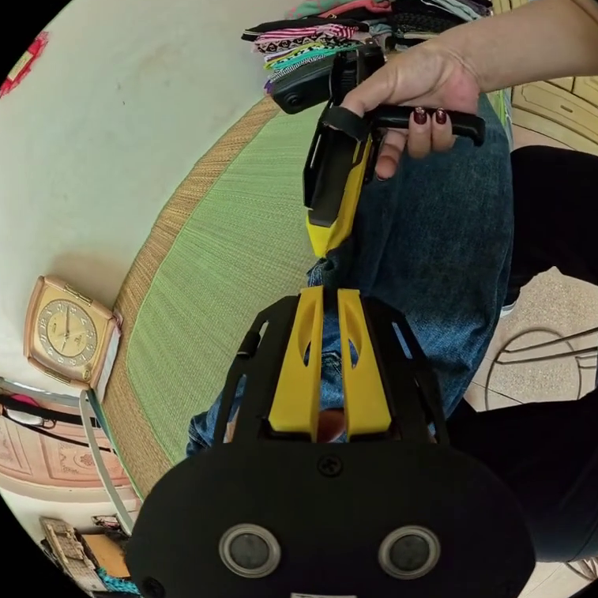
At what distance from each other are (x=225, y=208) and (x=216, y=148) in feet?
1.90

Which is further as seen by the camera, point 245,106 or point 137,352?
point 245,106

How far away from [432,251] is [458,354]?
16.7cm

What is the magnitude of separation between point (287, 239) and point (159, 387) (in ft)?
1.92

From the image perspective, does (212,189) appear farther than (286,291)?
Yes

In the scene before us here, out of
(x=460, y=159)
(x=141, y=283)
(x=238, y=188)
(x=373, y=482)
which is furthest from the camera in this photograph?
(x=141, y=283)

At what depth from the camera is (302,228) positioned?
1.667 feet

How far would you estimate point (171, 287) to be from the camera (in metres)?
0.70

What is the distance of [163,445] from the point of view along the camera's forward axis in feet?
1.70

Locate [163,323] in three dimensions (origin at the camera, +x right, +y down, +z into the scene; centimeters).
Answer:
(-44.8, 7.9, 66.5)

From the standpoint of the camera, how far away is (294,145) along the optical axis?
0.65 m

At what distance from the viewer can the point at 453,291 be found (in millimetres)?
275

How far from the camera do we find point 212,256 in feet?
2.10

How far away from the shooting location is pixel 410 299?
1.004ft

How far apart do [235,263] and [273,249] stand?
0.393 feet

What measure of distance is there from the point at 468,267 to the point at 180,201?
3.622ft

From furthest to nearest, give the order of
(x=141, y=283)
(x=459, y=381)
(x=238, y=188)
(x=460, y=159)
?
(x=141, y=283) > (x=238, y=188) > (x=460, y=159) > (x=459, y=381)

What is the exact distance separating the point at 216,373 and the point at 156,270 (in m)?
0.56

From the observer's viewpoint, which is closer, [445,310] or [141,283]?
[445,310]

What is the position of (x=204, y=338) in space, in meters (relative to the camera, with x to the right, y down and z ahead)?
(-0.246, 0.101, 0.550)

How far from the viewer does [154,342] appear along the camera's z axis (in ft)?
2.18

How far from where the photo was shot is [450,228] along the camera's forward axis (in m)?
0.30

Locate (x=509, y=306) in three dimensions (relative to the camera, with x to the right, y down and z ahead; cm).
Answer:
(85.7, 3.1, 64.8)
